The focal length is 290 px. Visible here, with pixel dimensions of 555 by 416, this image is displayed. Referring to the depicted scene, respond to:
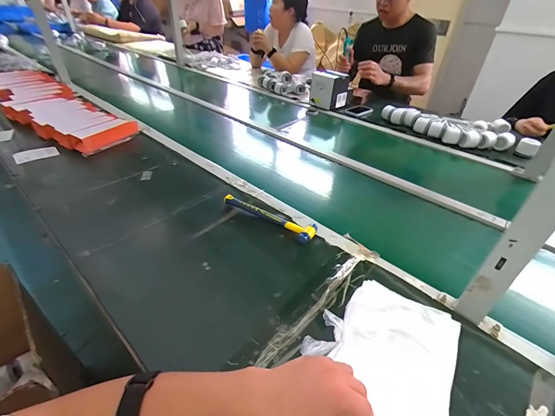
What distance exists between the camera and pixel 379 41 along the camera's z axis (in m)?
1.518

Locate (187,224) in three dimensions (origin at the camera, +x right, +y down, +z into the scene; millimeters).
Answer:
(-203, 37, 647)

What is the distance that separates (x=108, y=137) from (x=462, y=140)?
124.7 centimetres

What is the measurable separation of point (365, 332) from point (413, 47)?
1.586 meters

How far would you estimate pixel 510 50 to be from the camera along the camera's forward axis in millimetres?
1882

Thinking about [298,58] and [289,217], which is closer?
[289,217]

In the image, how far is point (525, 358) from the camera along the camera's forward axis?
0.441 meters

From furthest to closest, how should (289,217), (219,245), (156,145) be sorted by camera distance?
(156,145) → (289,217) → (219,245)

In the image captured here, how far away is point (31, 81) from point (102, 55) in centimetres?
104.0

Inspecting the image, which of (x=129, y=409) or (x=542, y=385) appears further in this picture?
(x=542, y=385)

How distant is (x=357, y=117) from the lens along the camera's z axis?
1.285m

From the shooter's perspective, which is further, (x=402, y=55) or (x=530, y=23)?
(x=530, y=23)

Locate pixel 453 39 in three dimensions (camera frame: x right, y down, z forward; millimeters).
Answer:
(1370, -1316, 2208)

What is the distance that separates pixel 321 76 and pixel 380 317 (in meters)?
1.087

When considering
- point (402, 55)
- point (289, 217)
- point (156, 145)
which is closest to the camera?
point (289, 217)

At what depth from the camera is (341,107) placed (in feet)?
4.490

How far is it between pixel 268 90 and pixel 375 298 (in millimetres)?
1353

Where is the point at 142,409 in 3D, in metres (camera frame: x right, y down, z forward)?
(-0.132, 0.196, 0.282)

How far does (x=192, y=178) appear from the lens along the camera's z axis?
0.834 m

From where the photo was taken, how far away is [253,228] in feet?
2.167

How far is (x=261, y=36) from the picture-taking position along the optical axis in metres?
1.602

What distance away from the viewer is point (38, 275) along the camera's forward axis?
1417 millimetres

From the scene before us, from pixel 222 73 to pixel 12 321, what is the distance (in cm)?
174.9
